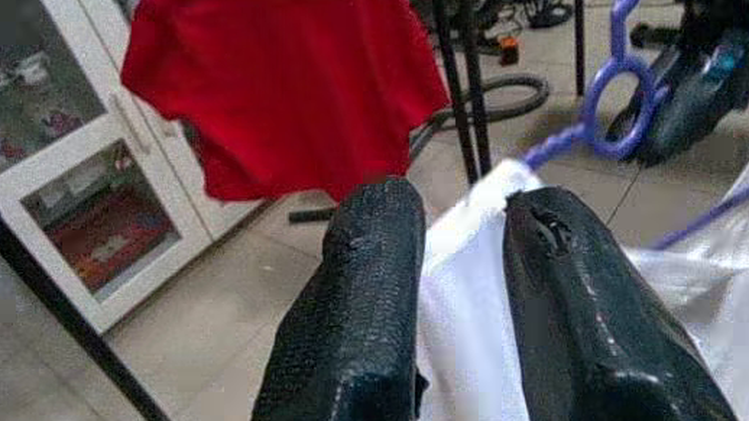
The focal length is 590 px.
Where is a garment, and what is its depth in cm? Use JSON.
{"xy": [304, 80], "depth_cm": 82.5}
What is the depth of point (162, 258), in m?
1.31
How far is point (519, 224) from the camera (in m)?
0.08
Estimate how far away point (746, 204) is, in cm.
36.8
